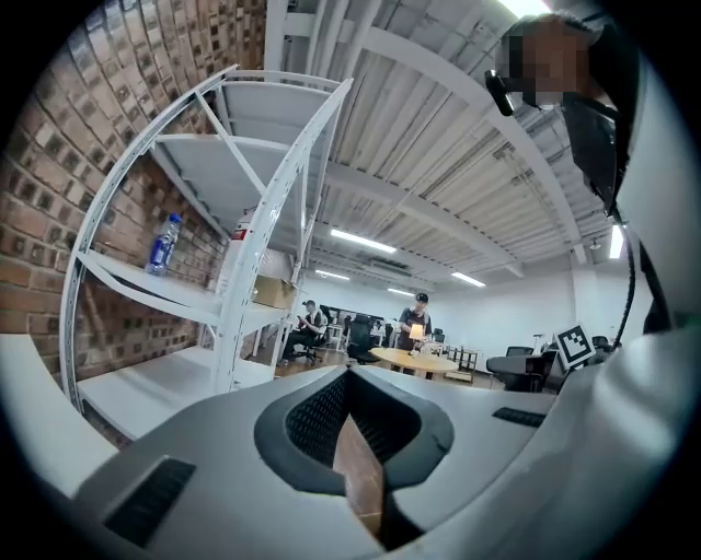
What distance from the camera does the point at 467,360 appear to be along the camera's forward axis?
135.95 inches

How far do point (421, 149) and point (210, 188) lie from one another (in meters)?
2.089

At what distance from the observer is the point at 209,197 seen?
609 mm

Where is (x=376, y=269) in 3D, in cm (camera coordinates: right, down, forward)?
(73.6, -24.7, 470.1)

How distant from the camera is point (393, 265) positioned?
4813mm

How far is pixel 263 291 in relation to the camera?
2.390ft

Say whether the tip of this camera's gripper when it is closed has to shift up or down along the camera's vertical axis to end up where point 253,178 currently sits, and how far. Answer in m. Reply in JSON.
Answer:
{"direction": "up", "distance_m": 0.256}

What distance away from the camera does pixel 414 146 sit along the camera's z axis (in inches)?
60.83

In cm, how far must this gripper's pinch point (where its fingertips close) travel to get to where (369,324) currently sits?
341.5

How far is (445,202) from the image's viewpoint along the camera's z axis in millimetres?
2292

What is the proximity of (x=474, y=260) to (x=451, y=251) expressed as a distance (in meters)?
0.831

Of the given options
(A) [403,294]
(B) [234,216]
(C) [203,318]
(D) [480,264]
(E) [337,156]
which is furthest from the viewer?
(A) [403,294]

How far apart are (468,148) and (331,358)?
4.474m

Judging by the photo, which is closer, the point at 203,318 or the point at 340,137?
the point at 203,318

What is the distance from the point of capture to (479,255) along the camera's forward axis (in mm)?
3431

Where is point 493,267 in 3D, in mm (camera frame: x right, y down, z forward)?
(3820, -289, 3623)

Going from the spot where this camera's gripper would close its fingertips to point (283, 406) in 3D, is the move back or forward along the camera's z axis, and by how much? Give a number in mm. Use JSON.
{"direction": "back", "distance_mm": 57}

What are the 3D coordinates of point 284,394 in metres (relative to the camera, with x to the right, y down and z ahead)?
(-0.030, 0.053, 0.064)

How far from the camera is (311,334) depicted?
319.4 centimetres

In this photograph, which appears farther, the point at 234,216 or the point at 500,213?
the point at 500,213

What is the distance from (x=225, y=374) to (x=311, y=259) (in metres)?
4.647

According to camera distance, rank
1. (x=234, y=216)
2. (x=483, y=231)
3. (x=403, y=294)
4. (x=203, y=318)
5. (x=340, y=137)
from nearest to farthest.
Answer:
1. (x=203, y=318)
2. (x=234, y=216)
3. (x=340, y=137)
4. (x=483, y=231)
5. (x=403, y=294)

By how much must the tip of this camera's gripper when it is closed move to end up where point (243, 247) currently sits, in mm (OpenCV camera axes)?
(-186, -104, 137)

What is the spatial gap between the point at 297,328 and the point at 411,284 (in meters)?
3.520

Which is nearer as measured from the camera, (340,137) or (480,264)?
(340,137)

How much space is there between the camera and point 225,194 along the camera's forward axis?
578 mm

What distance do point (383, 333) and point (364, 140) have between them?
4.922m
